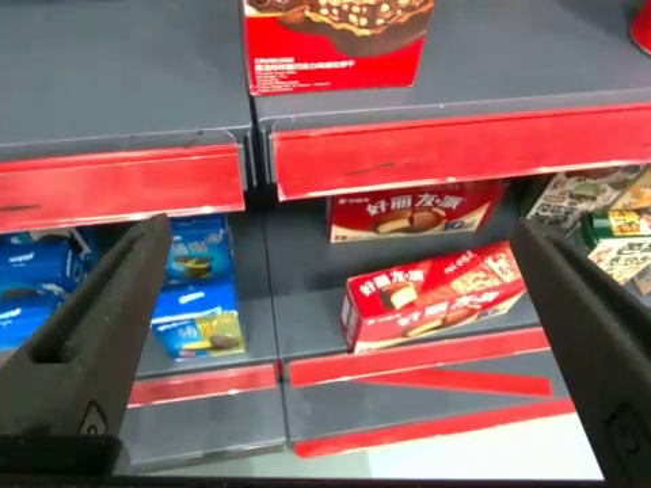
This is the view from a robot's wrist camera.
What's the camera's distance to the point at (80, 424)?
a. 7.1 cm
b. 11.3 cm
a
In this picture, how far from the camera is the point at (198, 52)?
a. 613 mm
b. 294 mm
b
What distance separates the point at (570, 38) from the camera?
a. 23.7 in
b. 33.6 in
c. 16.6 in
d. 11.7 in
d
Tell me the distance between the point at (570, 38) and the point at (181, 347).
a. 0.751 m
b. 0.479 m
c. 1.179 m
b
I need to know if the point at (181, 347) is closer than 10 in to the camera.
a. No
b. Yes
a
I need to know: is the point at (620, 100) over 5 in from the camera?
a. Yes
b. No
a
